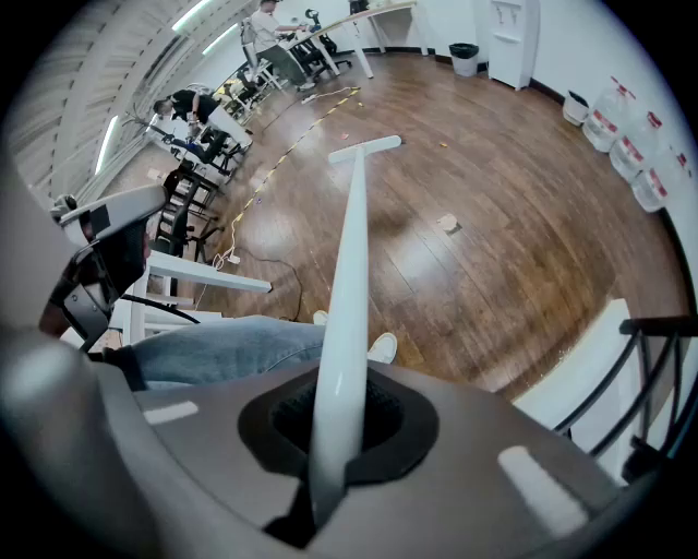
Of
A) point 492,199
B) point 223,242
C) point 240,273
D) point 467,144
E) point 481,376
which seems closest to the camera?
point 481,376

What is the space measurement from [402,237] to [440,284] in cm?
27.1

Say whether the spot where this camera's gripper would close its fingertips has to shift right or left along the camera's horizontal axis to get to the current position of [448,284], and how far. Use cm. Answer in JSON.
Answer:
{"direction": "right", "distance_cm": 43.2}

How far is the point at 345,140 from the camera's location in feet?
3.402

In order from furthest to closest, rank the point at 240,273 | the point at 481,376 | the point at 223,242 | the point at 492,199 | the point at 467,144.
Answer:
the point at 223,242, the point at 240,273, the point at 467,144, the point at 492,199, the point at 481,376

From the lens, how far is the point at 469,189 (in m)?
0.629

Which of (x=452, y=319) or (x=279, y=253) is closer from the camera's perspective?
(x=452, y=319)

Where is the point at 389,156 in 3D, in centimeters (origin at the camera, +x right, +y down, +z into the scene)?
(26.4, -71.9, 84.6)

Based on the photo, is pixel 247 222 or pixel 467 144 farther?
pixel 247 222

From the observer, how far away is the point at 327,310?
83.4cm

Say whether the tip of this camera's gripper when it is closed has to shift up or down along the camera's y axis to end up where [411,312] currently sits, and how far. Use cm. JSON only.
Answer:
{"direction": "down", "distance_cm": 10.3}

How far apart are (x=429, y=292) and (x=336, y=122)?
61.61 inches

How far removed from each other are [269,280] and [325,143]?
1.162 metres

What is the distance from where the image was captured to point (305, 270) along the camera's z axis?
0.943 m

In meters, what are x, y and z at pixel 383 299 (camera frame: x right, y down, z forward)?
(0.167, 0.106, 0.723)

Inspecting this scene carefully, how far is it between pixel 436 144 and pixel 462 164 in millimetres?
212

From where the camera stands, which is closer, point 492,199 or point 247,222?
point 492,199

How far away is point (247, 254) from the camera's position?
4.092ft

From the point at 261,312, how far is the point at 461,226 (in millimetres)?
1270

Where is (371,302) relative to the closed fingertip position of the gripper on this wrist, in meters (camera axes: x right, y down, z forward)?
(0.123, 0.071, 0.637)

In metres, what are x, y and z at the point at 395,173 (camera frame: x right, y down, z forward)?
(0.275, -0.576, 0.812)

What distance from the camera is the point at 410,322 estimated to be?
25.78 inches

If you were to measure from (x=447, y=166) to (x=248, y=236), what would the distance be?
5.036 ft

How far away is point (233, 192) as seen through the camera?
1688 millimetres

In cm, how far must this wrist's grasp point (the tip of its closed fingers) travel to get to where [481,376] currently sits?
75.2

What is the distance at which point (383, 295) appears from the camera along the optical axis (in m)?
0.727

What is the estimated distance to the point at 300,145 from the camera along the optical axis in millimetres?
1271
